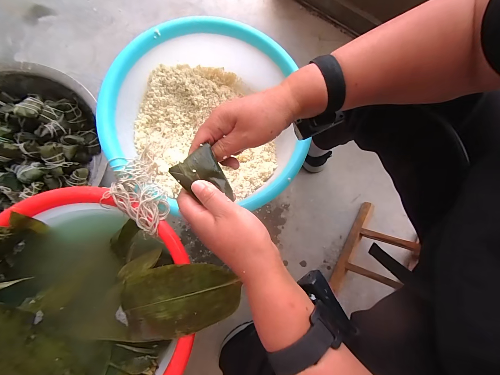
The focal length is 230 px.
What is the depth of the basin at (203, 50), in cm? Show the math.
Opposite edges: (98, 138), (310, 139)
True size ~ 40.9 cm
Apparent size = sqrt((310 - 98)**2 + (139 - 138)**2) = 212 px
Depth = focal length * true size / apparent size = 230 * 40.9 / 212 = 44.4 cm
